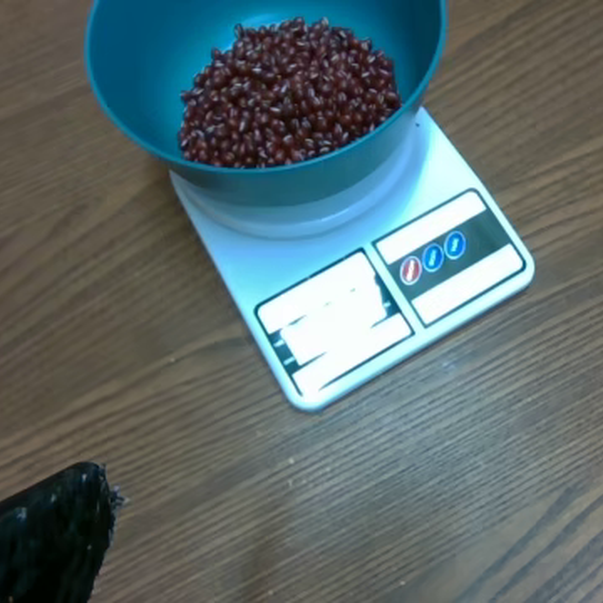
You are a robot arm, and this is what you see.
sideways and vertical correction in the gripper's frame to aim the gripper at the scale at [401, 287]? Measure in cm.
right by 1.3 cm, then down by 4.9 cm
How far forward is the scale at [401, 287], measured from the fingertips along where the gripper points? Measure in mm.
197 mm
